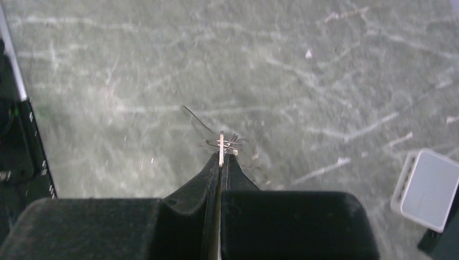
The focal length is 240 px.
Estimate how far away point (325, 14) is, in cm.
38.9
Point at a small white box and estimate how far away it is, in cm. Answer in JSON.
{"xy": [426, 188], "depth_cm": 34.2}
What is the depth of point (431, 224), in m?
0.34
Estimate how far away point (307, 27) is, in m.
0.39
